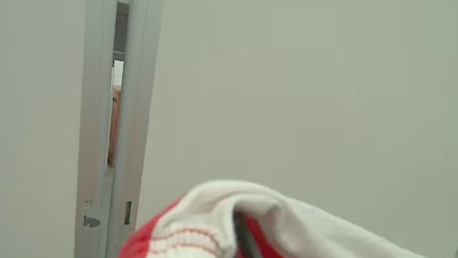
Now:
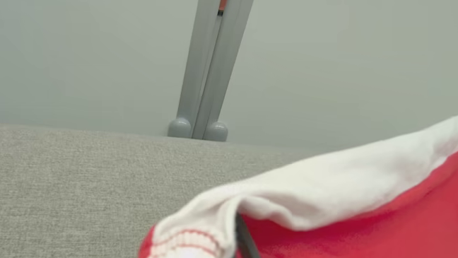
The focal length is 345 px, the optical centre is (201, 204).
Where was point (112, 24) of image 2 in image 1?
out of view
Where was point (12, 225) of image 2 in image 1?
out of view
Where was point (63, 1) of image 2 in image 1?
out of view
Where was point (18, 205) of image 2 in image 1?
out of view
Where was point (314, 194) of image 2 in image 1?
moved
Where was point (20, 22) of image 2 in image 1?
out of view
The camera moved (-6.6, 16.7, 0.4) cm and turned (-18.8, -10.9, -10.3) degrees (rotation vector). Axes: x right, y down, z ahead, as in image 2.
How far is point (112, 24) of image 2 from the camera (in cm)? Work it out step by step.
Match in image 1: out of view, so can't triangulate
Estimated depth ~ 48.7 cm
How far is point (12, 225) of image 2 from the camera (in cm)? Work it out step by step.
Match in image 1: out of view, so can't triangulate
Estimated depth ~ 18.4 cm
